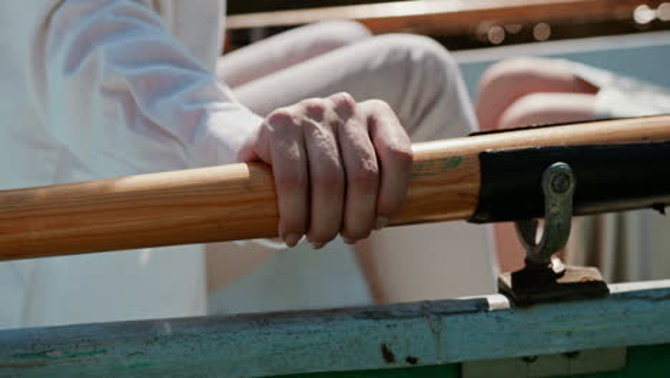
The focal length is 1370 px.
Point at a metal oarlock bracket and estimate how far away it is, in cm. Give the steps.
Location: (551, 242)
Opposite edges: (546, 301), (559, 162)
Apparent span = sqrt((559 - 546)^2 + (301 - 162)^2) = 140 px
Physical span ≈ 8.5 cm
Depth = focal length * physical span / apparent span = 1370 * 8.5 / 140 = 83.2 cm
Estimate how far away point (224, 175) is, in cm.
79.1
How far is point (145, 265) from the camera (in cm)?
109.4
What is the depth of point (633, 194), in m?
0.841
